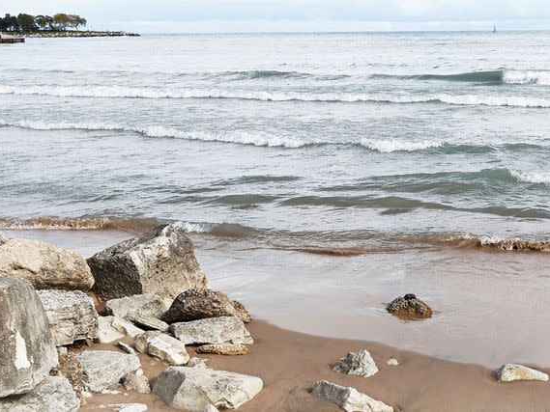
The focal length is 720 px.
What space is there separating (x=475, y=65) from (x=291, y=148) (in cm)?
2542

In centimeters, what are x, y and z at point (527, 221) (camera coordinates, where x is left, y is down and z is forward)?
(-350, 21, 1001)

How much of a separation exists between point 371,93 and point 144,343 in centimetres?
2204

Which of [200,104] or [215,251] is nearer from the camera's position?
[215,251]

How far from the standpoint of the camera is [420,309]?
6.55 meters

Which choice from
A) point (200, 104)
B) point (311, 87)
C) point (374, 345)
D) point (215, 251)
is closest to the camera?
point (374, 345)

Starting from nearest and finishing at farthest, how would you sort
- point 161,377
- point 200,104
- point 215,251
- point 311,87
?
point 161,377, point 215,251, point 200,104, point 311,87

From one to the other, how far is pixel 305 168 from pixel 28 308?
999cm

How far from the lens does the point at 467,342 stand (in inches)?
234

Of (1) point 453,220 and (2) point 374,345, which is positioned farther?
(1) point 453,220

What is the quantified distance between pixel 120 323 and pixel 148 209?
5338 millimetres

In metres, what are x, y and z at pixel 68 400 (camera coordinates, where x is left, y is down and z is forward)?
(1.24, 1.17, 4.31)

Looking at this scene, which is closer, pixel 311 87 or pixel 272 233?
pixel 272 233

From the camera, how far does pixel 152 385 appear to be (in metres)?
4.96

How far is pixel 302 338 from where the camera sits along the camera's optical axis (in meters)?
6.18

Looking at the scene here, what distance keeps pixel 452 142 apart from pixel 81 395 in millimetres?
12306

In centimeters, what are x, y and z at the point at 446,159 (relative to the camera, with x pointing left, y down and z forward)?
(-333, -90, 1403)

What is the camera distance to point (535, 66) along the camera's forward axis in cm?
3587

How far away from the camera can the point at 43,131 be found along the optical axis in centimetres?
2002

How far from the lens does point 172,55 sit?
59795 mm

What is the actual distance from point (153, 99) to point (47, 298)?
23.3 metres

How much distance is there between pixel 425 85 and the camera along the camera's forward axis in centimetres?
2911

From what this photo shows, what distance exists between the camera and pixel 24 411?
4.13 metres
